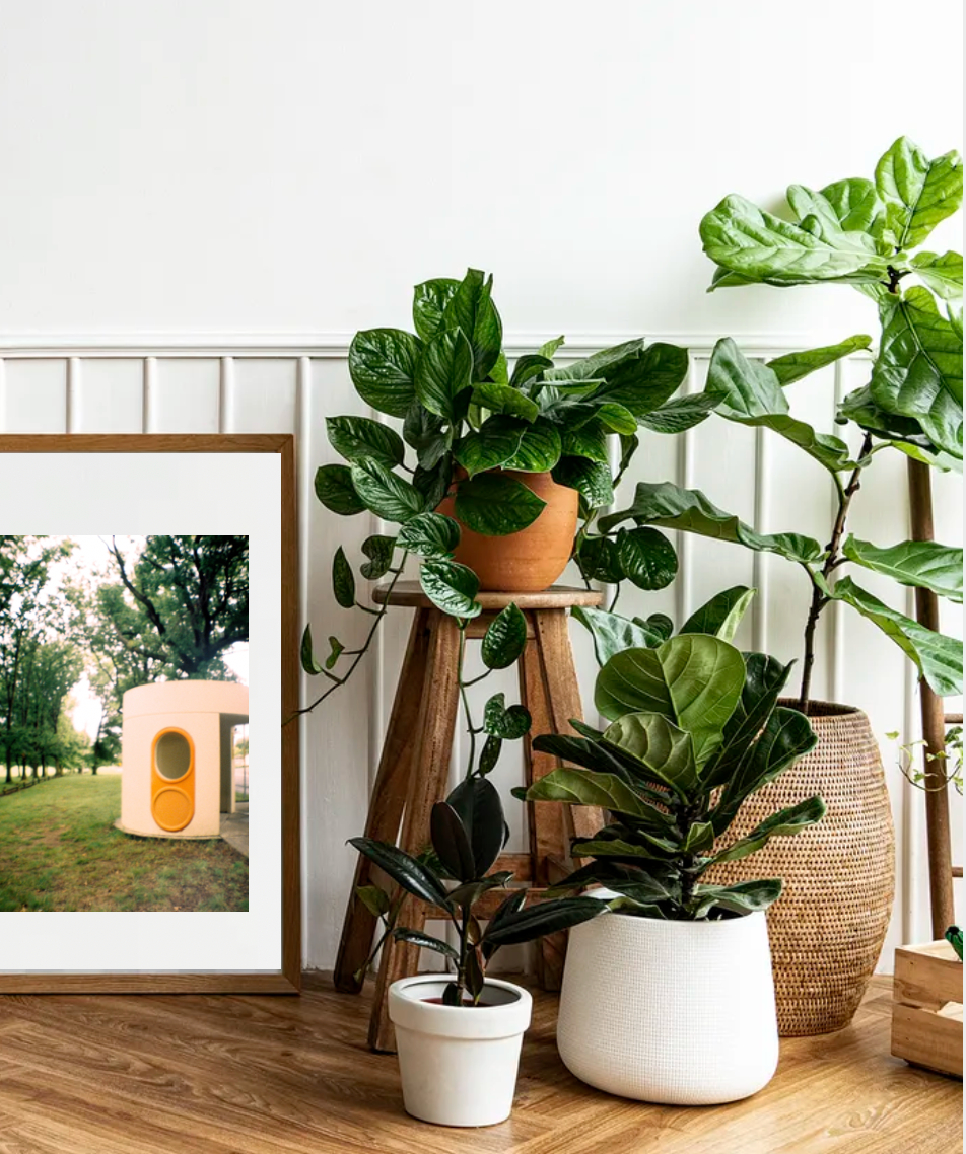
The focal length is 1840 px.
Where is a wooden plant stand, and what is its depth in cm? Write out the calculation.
Position in the image: (428, 776)
Edges: (387, 1050), (514, 595)
Apparent size = sqrt((514 - 387)^2 + (1050 - 595)^2) = 472 px
Real size: about 57.1 cm
Depth = focal length * real size / apparent size = 1840 * 57.1 / 472 = 222.6 cm
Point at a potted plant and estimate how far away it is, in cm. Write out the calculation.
Position in the image: (882, 423)
Edges: (826, 1025), (854, 181)
Apparent size = sqrt((854 - 826)^2 + (1025 - 181)^2) = 844 px
Real size: about 102.2 cm
Depth = focal length * real size / apparent size = 1840 * 102.2 / 844 = 222.8 cm
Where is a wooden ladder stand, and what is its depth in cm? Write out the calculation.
Position in the image: (933, 728)
Edges: (918, 461), (943, 933)
Apparent size = sqrt((943 - 918)^2 + (933 - 461)^2) = 473 px
Real size: about 61.4 cm
Depth = focal length * real size / apparent size = 1840 * 61.4 / 473 = 238.8 cm
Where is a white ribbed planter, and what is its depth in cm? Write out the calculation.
Position in the image: (670, 1008)
Edges: (561, 996), (775, 1019)
Apparent size = sqrt((775 - 561)^2 + (1019 - 996)^2) = 215 px
Real size: about 23.3 cm
Depth = focal length * real size / apparent size = 1840 * 23.3 / 215 = 199.4 cm
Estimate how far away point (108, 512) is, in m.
2.355
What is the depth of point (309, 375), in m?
2.435
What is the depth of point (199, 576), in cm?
234.3
